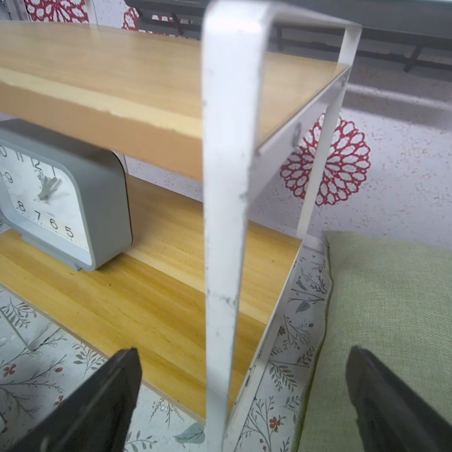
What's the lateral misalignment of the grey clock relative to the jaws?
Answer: 16.1 centimetres to the left, more or less.
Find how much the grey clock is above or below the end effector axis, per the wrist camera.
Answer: Shift 2.0 centimetres up to line up.
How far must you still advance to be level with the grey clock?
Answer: Roughly 14.2 centimetres ahead of the tips.
